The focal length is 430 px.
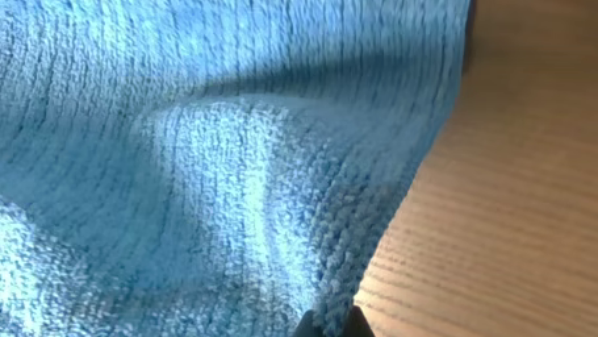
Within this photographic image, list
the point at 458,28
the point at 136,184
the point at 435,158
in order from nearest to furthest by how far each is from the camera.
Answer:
the point at 458,28 < the point at 435,158 < the point at 136,184

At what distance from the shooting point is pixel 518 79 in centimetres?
14.8

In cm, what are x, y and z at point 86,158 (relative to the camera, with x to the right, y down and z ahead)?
(-9.5, -0.4, 19.7)

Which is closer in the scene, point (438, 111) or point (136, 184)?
point (438, 111)

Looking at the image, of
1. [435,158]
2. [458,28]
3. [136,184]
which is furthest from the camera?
[136,184]

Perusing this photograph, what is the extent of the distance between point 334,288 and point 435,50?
0.10m

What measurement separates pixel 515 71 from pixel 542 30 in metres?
0.01

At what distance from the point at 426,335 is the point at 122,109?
0.17 metres

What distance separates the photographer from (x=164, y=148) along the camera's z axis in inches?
7.08

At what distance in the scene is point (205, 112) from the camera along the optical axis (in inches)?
6.68

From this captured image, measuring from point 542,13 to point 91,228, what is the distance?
0.20 m

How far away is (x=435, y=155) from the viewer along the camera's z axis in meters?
0.17

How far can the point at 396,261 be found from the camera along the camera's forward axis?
18.7cm

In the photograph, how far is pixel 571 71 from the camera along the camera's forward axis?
0.14 m

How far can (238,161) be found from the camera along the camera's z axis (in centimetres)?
16.4

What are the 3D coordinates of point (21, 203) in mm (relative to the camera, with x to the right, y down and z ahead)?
(-125, 16, 199)

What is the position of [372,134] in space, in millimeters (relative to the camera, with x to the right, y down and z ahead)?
(24, -11, 136)

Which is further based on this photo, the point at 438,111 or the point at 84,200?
the point at 84,200

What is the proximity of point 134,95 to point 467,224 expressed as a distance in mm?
151

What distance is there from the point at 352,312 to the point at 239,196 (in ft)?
0.29

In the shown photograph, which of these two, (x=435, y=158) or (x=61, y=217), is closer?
(x=435, y=158)

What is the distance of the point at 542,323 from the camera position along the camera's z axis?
172 mm

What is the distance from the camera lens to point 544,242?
16.2cm
